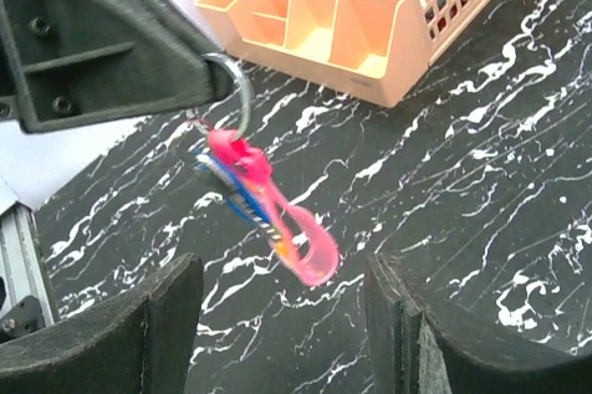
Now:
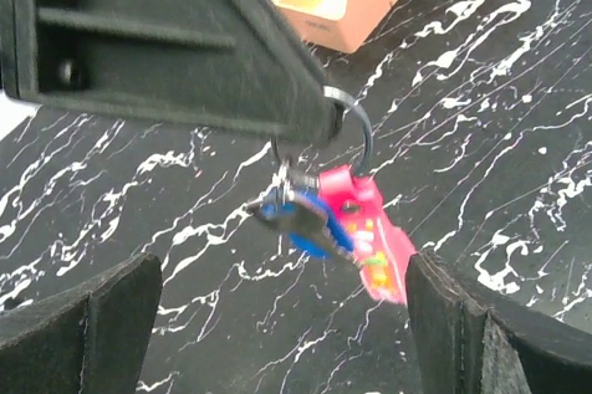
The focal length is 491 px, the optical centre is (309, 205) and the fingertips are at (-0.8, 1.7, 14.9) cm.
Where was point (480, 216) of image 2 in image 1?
[503, 258]
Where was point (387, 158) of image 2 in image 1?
[419, 202]
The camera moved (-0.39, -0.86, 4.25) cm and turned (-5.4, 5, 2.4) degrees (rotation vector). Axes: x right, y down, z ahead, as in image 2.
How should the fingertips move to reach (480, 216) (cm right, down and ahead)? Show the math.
In image 1: (503, 258)
Lens distortion: small
Corrected for the turn = (503, 258) rotated by (5.4, -5, -2.4) degrees = (455, 204)
Parallax in x = 455 - 480 = -25 px
Pixels from centre = 455 - 309 = 146 px
Depth = (focal length · move right - pixels from centre · move ahead) / parallax = (491 · (-0.39) - 146 · 4.25) / (-25) = (-191.49 - 620.5) / (-25) = -811.99 / (-25) = 32.5 cm
Right of the camera = (x - centre x) · depth / focal length = (480 - 309) · 32.5 / 491 = 11.3 cm
Down from the camera = (y - centre y) · depth / focal length = (216 - 205) · 32.5 / 491 = 0.7 cm
From the fingertips = (right, down, depth) - fingertips = (11.3, 0.7, 32.5) - (-0.8, 1.7, 14.9) = (12.1, -1.0, 17.6) cm
Is that point where the fingertips would close? no
